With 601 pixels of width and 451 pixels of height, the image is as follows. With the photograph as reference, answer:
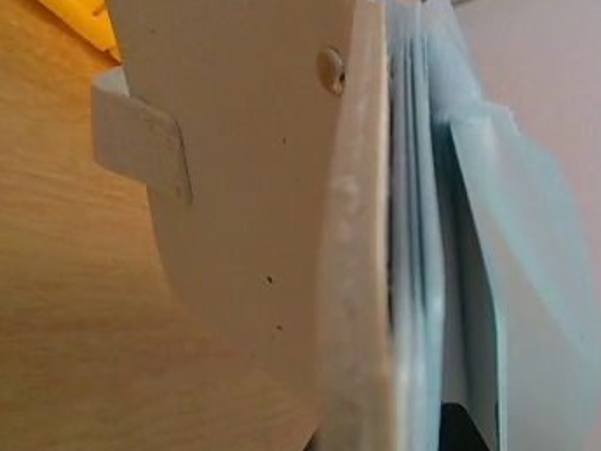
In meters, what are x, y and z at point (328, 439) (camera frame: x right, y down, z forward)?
(0.003, 0.022, 0.070)

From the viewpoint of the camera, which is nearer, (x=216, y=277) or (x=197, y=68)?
(x=197, y=68)

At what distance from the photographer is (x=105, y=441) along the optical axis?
0.30 meters

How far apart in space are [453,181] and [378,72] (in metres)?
0.02

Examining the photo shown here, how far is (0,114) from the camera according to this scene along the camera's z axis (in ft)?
0.96

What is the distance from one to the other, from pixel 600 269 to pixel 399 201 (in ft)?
2.48

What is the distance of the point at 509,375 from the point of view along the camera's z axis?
102 millimetres

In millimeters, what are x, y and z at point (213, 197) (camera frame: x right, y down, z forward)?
(-19, -6, 153)

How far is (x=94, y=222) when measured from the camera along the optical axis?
12.81 inches

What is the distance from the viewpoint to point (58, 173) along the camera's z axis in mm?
313

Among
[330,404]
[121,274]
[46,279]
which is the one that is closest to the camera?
[330,404]

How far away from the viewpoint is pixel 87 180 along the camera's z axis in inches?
12.85

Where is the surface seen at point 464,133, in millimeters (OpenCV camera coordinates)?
(23, -13, 92)

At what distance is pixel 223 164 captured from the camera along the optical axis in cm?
14.3

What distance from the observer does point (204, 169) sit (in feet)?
0.49

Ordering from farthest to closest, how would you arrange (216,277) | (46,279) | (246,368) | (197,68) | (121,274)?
(246,368) → (121,274) → (46,279) → (216,277) → (197,68)

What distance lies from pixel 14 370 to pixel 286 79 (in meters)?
0.21

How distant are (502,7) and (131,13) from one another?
0.83m

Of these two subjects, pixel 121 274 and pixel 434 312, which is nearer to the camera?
pixel 434 312

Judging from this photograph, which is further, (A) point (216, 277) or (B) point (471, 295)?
(A) point (216, 277)

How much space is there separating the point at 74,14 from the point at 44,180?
71mm

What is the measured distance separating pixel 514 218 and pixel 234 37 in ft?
0.19

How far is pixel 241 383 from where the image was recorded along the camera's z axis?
15.33 inches
